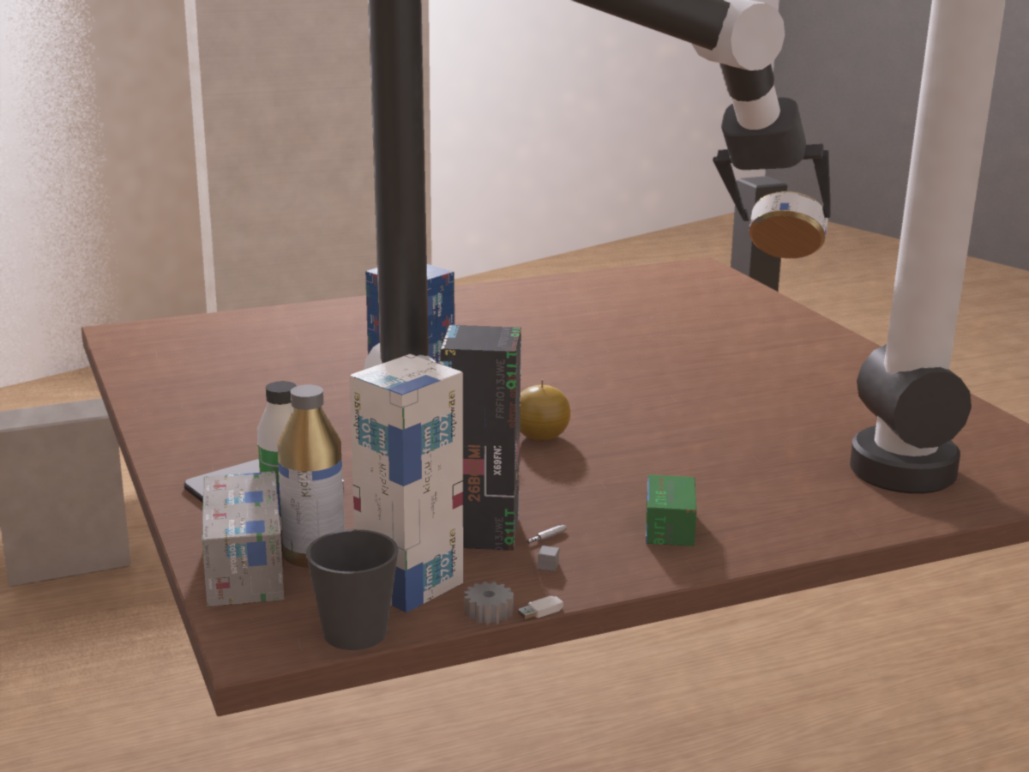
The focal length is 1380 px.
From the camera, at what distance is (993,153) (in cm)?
459.4

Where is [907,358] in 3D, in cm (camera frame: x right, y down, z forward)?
(41.2, -2.8, 144.9)

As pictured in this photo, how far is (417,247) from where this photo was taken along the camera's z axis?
4.355 ft

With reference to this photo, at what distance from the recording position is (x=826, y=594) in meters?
2.602

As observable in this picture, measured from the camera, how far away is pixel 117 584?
260.4cm

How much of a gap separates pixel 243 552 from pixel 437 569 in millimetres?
174

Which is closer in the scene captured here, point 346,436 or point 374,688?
point 346,436

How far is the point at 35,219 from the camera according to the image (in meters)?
3.453

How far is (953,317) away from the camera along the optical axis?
143.7cm

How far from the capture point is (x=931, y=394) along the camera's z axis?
4.731ft

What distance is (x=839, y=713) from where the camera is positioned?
2.248 m

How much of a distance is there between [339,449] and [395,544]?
5.72 inches

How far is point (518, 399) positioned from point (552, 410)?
9.24 inches

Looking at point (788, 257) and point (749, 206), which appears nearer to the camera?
point (788, 257)

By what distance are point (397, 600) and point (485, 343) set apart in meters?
0.250

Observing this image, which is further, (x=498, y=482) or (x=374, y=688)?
(x=374, y=688)

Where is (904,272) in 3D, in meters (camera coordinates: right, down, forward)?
(0.403, -0.118, 1.430)
